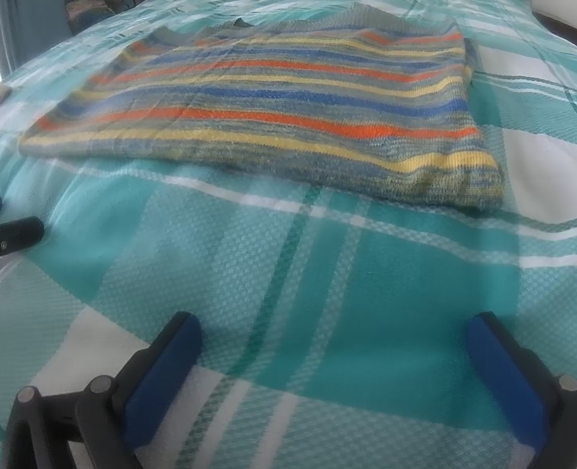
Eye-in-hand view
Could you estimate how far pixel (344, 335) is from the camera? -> ~90 mm
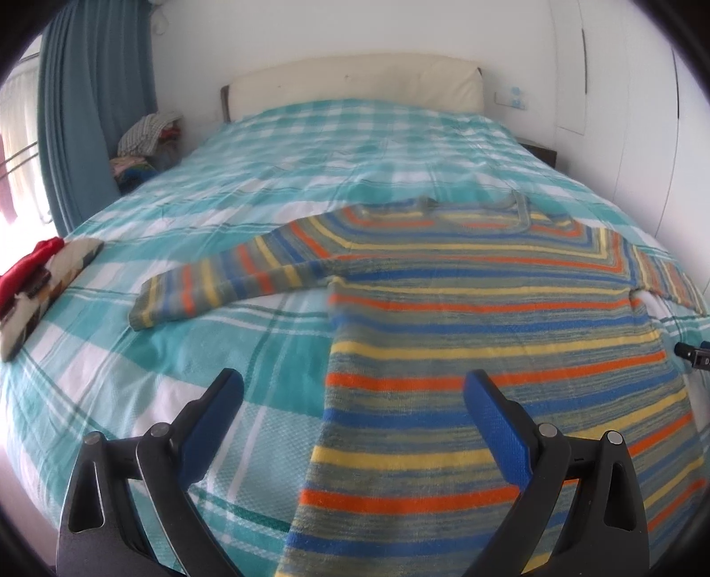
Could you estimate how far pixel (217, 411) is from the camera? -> ~83 mm
